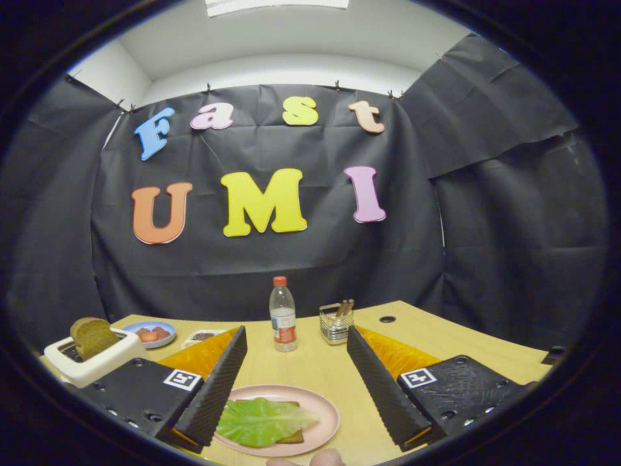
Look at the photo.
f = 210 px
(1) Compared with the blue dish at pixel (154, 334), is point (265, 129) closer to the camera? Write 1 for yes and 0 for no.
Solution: 0
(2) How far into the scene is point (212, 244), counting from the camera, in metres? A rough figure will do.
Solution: 0.81 m
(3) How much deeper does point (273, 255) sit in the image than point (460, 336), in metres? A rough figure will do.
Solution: 0.50 m
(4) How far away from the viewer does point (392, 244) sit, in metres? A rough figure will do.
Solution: 0.97 m
